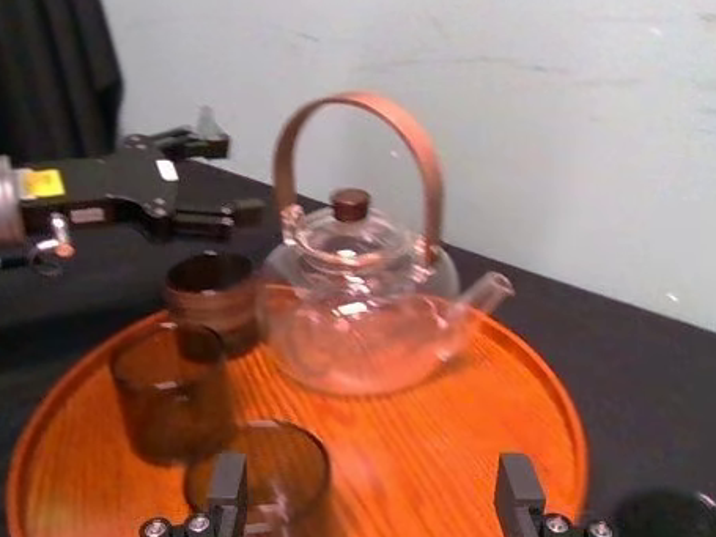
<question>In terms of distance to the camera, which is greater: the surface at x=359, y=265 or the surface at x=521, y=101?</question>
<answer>the surface at x=521, y=101</answer>
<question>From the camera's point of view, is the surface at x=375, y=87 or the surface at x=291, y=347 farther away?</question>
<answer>the surface at x=375, y=87</answer>
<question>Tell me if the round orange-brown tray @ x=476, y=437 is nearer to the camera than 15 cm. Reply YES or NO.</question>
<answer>NO</answer>
